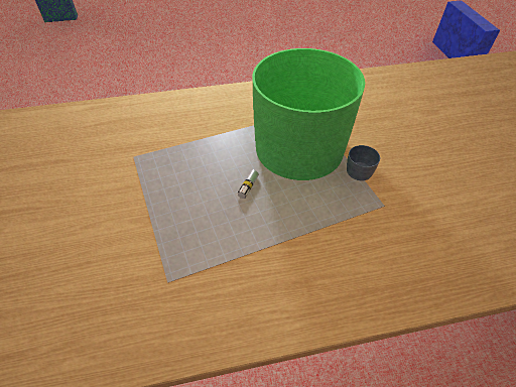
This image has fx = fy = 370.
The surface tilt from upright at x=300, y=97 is 3°.
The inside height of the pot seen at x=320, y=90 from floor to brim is 7.5 inches.
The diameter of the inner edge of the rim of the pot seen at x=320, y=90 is 8.6 inches.
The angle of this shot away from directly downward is 40°.
